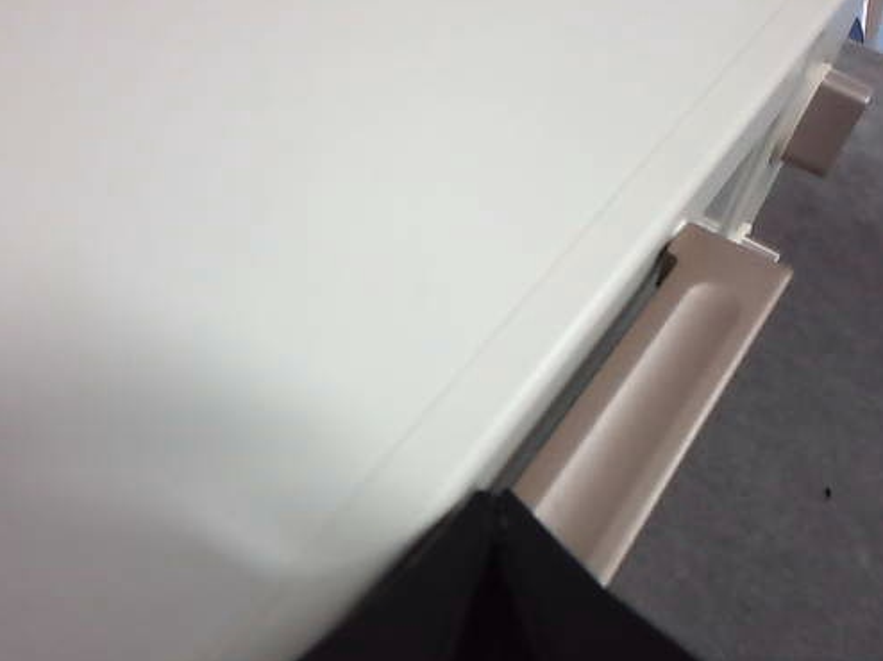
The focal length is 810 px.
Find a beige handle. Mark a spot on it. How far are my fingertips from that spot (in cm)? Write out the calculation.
Where the fingertips would meet: pixel (498, 549), depth ≈ 12.3 cm
Beige handle: pixel (599, 474), depth ≈ 14.6 cm
Ahead = object depth − fingertip depth = 14.6 − 12.3 = 2.3 cm
Right of the fingertips ≈ 1.8 cm
Down from the fingertips ≈ -0.8 cm
Distance = √(ahead² + right² + down²) = √(2.3² + 1.8² + (-0.8)²) = 3.0 cm
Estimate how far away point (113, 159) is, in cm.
16.3
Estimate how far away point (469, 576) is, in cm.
10.0
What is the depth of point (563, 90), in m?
0.184
